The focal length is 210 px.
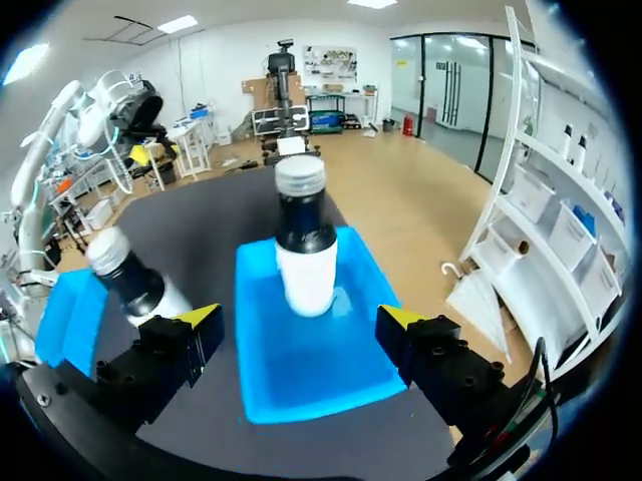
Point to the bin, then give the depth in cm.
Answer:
(331,366), 21.8 cm

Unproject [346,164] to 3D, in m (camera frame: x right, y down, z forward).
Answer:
(0.463, -0.865, 2.504)

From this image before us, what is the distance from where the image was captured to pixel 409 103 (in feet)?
11.429

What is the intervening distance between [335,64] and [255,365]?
4.741m

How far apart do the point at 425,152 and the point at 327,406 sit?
12.023 ft

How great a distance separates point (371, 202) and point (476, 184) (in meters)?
1.740

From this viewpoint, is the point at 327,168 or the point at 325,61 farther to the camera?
the point at 325,61

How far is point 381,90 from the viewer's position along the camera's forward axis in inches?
148.56

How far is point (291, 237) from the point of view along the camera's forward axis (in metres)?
0.194

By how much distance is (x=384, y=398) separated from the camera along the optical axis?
178 mm

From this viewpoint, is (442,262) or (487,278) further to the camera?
(442,262)

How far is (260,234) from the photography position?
410 mm

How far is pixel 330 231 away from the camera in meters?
0.203

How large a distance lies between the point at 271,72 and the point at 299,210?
254.7cm

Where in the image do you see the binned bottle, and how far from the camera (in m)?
[305, 250], 0.194 m

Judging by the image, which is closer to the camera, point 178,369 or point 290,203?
point 178,369

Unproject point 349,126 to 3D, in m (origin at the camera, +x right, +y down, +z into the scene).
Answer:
(0.815, -2.181, 3.840)

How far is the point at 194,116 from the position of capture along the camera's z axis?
2372 millimetres

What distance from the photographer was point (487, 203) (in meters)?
0.901
